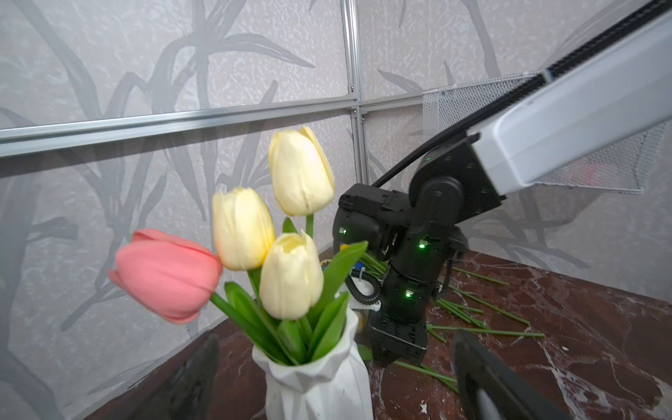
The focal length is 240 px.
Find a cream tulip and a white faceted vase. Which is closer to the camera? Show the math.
Cream tulip: pixel (302, 177), depth ~ 12.1 cm
White faceted vase: pixel (323, 390), depth ~ 14.7 cm
Comparison: 12.1 < 14.7
Closer to the camera: cream tulip
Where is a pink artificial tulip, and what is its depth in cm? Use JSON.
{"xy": [169, 272], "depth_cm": 11.0}
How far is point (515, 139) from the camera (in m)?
0.180
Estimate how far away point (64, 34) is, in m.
0.330
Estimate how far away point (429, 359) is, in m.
0.377
